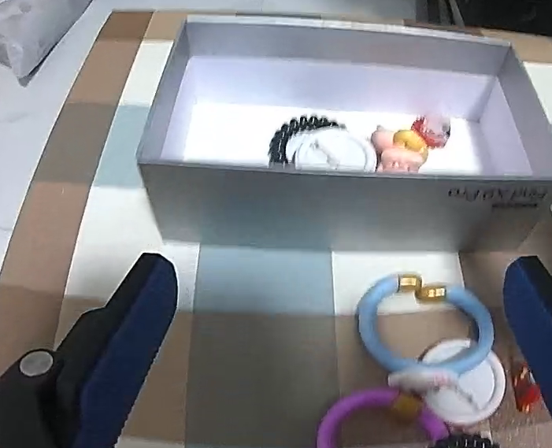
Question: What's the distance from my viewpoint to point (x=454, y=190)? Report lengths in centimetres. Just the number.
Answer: 18.5

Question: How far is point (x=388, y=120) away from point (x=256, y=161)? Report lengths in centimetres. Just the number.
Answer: 8.1

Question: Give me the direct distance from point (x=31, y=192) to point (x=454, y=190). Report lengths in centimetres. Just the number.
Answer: 21.4

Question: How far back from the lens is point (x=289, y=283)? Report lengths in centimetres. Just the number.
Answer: 22.4

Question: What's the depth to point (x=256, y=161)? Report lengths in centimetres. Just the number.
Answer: 25.8

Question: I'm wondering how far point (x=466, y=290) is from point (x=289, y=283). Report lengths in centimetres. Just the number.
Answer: 8.4

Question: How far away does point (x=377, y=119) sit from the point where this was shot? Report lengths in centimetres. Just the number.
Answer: 27.2

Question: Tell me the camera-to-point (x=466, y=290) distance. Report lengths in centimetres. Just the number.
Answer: 22.0

